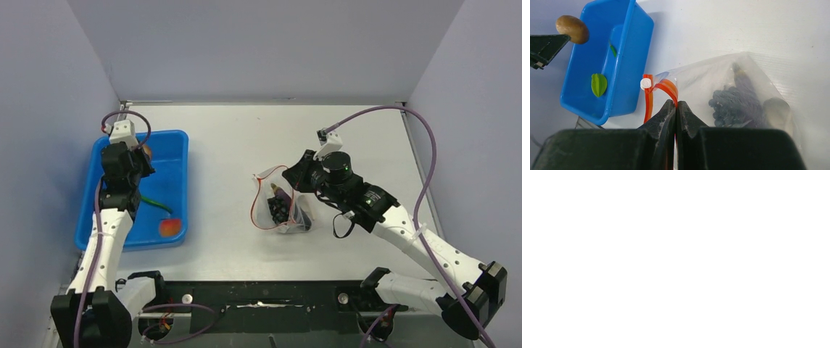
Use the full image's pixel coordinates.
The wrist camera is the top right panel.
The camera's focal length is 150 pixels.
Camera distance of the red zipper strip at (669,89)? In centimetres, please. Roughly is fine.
The depth is 14 centimetres.
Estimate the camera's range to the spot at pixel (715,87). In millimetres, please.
Looks like 386 millimetres.
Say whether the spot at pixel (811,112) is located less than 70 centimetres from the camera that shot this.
Yes
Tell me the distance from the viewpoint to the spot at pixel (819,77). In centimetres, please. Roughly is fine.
The camera is 27 centimetres from the spot at pixel (819,77).
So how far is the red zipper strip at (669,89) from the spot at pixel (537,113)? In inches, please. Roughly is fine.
About 27 inches apart.
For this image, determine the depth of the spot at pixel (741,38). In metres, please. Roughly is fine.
The spot at pixel (741,38) sits about 0.36 metres away.
